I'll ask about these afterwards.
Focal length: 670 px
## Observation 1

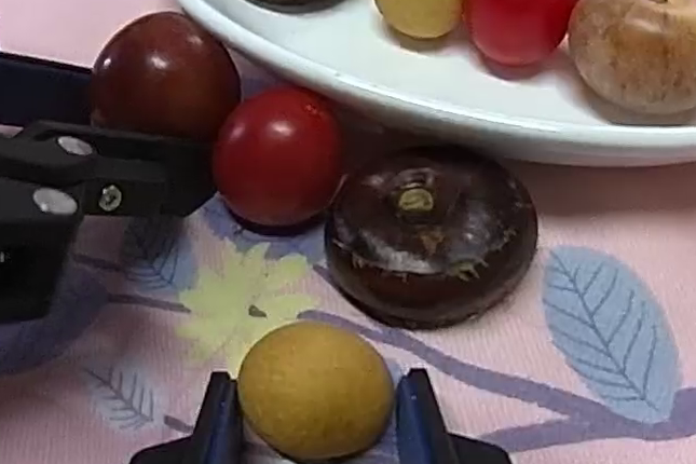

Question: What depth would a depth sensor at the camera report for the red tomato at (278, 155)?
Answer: approx. 14cm

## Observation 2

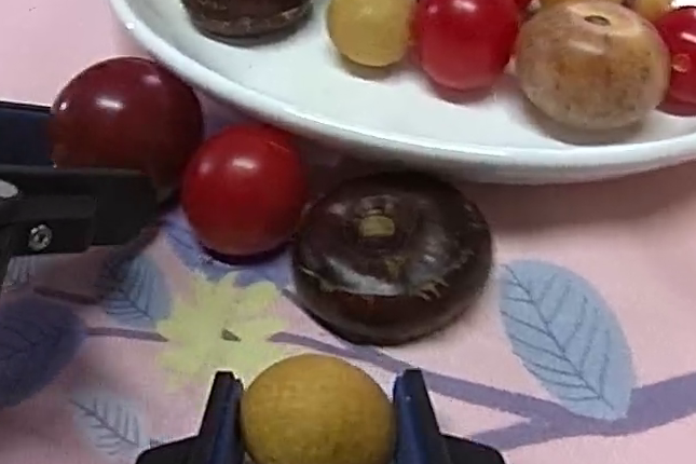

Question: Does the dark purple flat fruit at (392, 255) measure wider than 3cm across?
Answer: yes

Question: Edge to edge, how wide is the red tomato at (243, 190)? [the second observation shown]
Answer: approx. 3cm

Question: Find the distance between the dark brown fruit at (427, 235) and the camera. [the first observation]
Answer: approx. 13cm

